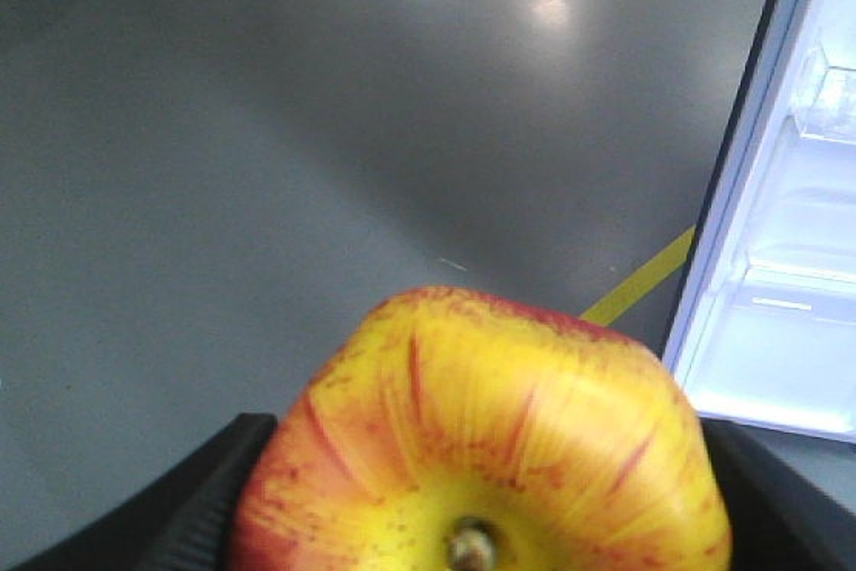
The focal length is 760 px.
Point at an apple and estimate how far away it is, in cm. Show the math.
Position in the image: (474, 428)
Endpoints: (250, 480), (715, 480)
Apparent size = 715 - 250 = 465 px
Real size ≈ 6.0 cm
Depth = focal length · real size / apparent size = 760 · 6.0 / 465 = 9.8 cm
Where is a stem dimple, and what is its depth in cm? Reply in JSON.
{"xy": [471, 550], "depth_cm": 9.9}
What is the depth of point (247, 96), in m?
2.025
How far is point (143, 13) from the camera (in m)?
2.313
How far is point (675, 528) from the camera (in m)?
0.095
